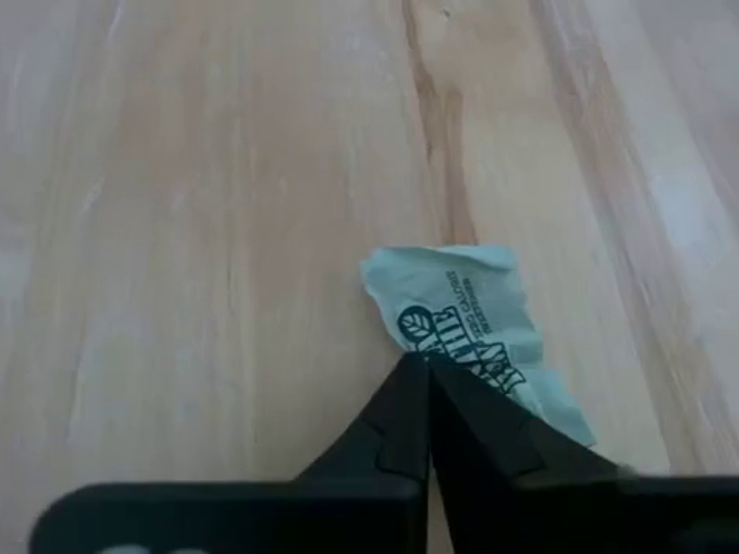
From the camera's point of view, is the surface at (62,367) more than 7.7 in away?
no
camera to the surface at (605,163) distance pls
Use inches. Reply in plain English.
About 5.2 in from the camera.
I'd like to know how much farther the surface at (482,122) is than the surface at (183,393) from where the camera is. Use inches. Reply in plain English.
Looks like 1.5 in.
